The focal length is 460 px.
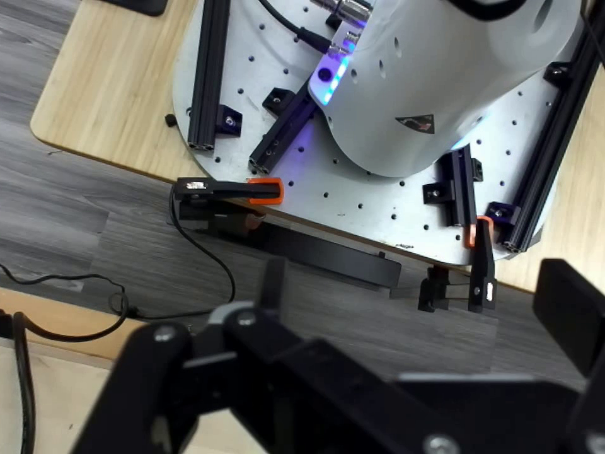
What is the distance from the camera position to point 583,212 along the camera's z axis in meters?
0.566

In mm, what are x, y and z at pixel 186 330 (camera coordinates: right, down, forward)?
(-27, 24, 111)

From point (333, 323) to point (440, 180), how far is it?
0.966 metres

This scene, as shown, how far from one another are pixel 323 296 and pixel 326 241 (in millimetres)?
182

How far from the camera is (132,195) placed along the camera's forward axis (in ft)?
4.616

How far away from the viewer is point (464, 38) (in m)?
0.282

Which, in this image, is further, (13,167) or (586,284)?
(13,167)

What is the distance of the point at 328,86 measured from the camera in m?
0.476

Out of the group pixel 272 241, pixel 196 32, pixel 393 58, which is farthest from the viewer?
pixel 272 241

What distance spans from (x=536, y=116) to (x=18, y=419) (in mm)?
621

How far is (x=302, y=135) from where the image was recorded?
0.506m

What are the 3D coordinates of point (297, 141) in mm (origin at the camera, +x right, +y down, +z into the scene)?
(-5, -93, 504)

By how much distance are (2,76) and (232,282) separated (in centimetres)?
90.7

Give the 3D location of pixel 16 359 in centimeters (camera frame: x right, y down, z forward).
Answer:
(-22.9, 10.6, 38.3)

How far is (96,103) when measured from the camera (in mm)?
486

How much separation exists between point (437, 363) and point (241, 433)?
3.859 ft

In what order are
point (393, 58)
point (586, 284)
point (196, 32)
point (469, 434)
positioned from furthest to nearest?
point (196, 32) > point (393, 58) > point (586, 284) > point (469, 434)

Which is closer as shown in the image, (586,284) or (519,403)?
(519,403)

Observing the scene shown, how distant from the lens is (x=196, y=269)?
1.381 metres

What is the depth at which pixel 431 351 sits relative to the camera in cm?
145.0

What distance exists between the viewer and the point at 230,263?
4.551 ft

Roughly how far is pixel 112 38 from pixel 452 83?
365 mm

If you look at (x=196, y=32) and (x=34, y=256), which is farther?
(x=34, y=256)
